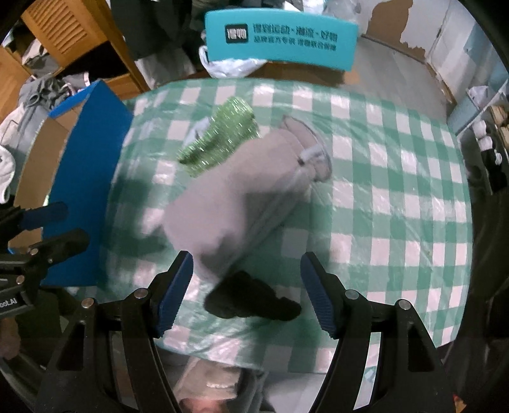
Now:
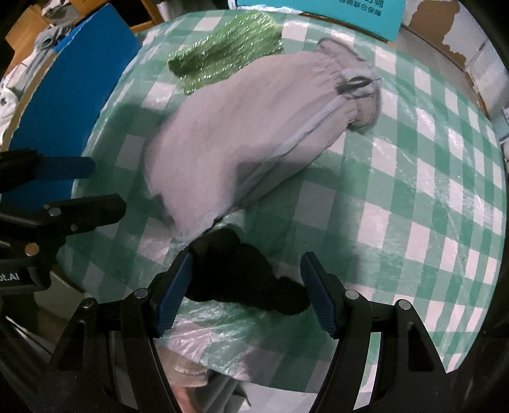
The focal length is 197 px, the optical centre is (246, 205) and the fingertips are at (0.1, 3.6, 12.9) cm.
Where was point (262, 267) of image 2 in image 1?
[267, 292]
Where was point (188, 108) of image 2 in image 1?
[196, 189]
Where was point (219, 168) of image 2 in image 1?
[226, 232]
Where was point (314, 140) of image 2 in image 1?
[287, 203]
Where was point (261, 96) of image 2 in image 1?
[248, 177]
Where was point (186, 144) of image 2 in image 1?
[199, 216]
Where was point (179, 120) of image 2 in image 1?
[190, 198]
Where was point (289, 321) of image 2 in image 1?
[290, 325]
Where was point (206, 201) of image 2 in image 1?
[220, 255]
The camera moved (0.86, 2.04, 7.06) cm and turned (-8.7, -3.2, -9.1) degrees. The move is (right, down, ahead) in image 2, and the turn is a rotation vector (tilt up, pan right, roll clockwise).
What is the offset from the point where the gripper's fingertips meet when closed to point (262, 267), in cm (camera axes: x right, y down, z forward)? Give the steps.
Match in image 1: (267, 292)
Lens distortion: small
Corrected for the turn = (267, 292) rotated by (8.7, 3.2, 9.1) degrees = (266, 262)
Disparity in y = 262 − 267 = -5 px, too small to triangulate
Estimated depth ≈ 11.9 cm
Right of the camera ≈ 1.0 cm
Down from the camera ≈ 3.9 cm
From the fingertips = (right, down, depth) − fingertips = (1.0, 3.9, 11.9) − (0.1, 3.6, 12.9) = (0.9, 0.3, -1.0) cm
Between the fingers? yes
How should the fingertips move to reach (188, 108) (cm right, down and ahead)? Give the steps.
Match in image 1: (196, 189)
Lens distortion: too large to triangulate
Estimated depth ≈ 13.6 cm
Right of the camera ≈ -4.5 cm
Down from the camera ≈ -7.6 cm
From the fingertips = (right, down, depth) − fingertips = (-4.5, -7.6, 13.6) − (0.1, 3.6, 12.9) = (-4.6, -11.2, 0.7) cm
Between the fingers? no
